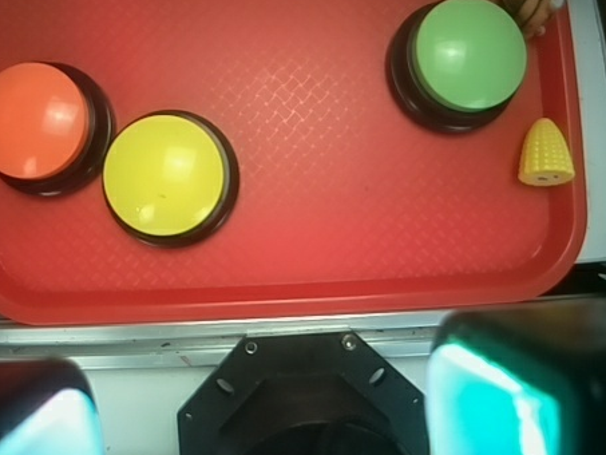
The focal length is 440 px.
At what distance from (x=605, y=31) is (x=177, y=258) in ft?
1.131

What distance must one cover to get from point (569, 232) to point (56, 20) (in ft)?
1.201

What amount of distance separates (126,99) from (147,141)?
0.055 meters

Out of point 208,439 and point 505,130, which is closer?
point 208,439

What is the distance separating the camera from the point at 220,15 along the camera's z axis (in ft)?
0.937

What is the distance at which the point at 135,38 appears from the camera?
28.0 centimetres

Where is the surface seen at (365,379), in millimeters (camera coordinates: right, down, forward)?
(38, 90, 265)

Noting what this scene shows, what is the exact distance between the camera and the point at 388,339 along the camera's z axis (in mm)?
284

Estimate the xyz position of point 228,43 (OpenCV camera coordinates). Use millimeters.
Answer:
(-49, -122, 286)

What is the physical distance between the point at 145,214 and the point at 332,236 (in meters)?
0.118

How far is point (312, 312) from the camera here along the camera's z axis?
10.81 inches

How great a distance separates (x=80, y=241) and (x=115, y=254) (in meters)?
0.024

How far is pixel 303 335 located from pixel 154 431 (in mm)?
117

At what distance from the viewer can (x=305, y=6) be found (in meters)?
0.291

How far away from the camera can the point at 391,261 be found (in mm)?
293

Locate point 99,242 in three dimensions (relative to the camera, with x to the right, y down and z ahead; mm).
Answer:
(-131, 10, 274)

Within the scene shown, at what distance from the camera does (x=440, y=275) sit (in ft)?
0.972

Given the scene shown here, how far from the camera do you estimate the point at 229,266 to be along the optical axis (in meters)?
0.282

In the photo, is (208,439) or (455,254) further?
(455,254)

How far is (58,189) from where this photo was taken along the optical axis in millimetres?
259
